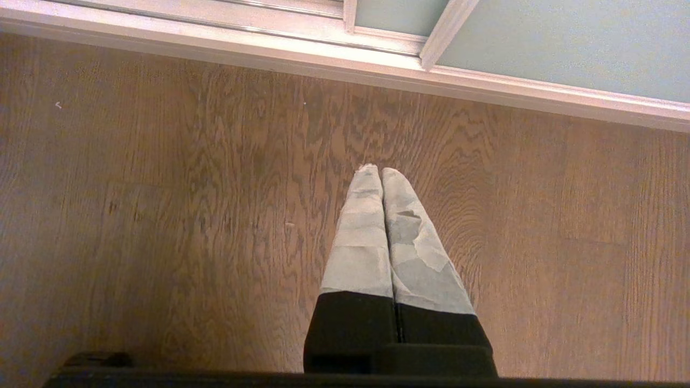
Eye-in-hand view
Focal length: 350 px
- What's the 3D distance point [531, 109] to point [34, 161]? Roughly is fine. Don't use digits.
- Eight hundred twenty-four millimetres.
- What's the distance from my viewpoint to point [516, 301]? Roughly is fine. Don't use digits.
- Five hundred eighty-eight millimetres.
- Let me know the depth of point [242, 293]. Roughly is fine. Don't use digits.
- Five hundred sixty-three millimetres.
- I need the actual distance from point [107, 233] to point [649, 230], not the on-screen one. Roughly is fine. Don't use digits.
- Nine hundred eighteen millimetres.
- Along the viewing direction, how far away is point [38, 172]? Roughly is fine. Don't use digits.
- Five hundred fifty-one millimetres.
